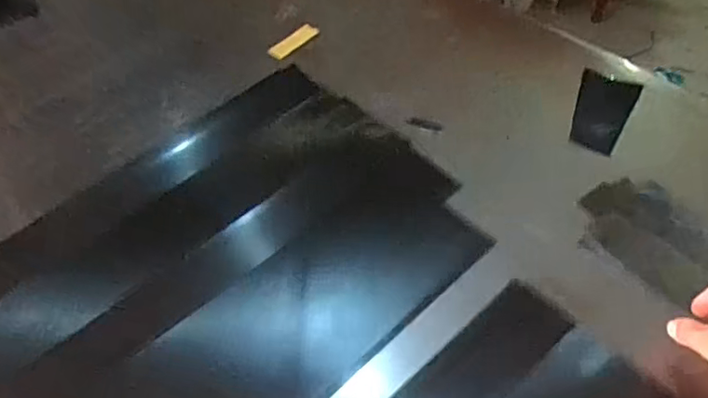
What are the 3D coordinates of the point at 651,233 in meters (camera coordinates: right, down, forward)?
(0.304, 0.036, 0.588)

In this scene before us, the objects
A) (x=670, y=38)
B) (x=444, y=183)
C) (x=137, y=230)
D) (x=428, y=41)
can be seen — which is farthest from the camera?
(x=670, y=38)

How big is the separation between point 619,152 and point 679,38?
66.01 inches

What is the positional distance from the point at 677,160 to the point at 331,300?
1.357 ft

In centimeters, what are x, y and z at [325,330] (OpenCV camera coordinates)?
(-2.6, 12.2, 53.2)

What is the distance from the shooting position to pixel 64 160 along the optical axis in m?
0.72

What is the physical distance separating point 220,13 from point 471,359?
1.954ft

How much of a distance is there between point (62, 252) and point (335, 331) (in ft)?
1.17

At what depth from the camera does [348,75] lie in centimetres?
77.1

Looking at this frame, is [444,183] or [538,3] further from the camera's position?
[538,3]

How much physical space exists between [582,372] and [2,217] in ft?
2.05

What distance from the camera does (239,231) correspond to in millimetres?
588

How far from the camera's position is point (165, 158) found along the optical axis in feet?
2.37

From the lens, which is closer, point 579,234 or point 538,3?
point 579,234

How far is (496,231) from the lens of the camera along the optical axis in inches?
23.63

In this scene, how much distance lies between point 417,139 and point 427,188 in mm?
77

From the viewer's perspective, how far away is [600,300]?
0.54m

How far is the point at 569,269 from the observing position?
1.863ft

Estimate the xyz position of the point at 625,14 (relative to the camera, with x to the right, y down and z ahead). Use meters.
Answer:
(0.963, -0.656, 2.042)

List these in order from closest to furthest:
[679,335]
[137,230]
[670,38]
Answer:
[679,335], [137,230], [670,38]

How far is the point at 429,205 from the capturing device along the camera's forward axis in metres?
0.62

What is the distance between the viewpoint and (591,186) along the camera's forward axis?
0.63m

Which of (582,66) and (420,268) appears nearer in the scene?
(420,268)
